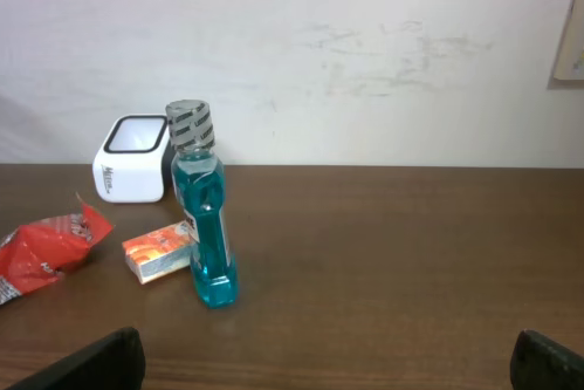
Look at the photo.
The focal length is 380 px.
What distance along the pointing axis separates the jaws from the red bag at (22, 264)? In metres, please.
approximately 0.217m

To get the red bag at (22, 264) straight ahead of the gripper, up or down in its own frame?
down

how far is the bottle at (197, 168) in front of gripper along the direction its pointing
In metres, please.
approximately 0.194m

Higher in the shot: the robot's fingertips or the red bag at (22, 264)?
the red bag at (22, 264)

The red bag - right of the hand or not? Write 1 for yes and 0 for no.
0

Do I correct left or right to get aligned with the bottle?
left

